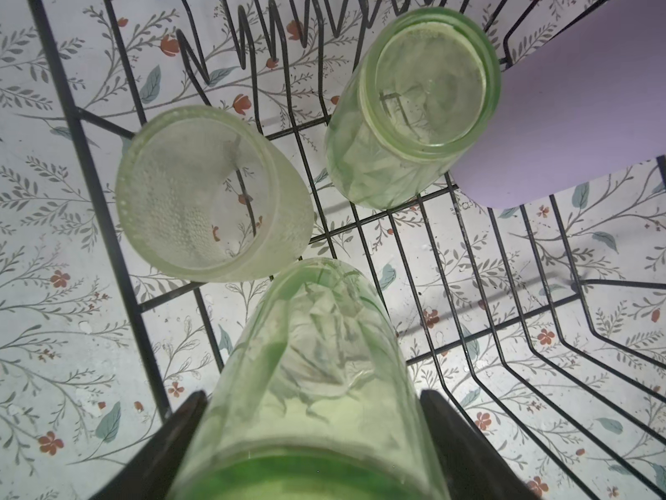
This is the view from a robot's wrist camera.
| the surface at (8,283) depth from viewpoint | 21.4 cm |
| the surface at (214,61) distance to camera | 22.9 cm |
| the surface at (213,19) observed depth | 22.8 cm |
